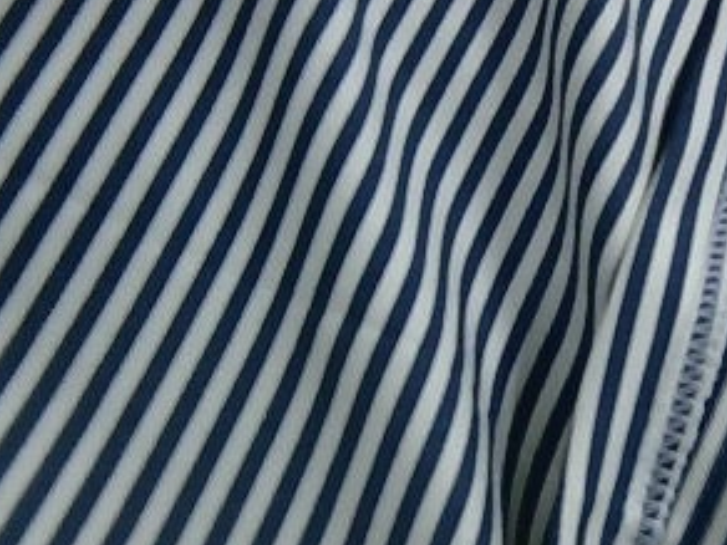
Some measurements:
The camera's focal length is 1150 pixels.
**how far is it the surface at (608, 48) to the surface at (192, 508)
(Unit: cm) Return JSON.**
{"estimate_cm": 10.2}

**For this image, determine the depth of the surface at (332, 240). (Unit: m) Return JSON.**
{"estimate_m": 0.188}

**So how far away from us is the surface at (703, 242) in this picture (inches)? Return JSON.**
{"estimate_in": 7.4}

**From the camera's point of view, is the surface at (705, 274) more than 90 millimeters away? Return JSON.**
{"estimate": true}

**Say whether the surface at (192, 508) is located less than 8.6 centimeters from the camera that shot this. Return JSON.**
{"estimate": false}

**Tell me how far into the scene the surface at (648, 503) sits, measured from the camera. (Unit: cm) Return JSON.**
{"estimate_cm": 17.6}

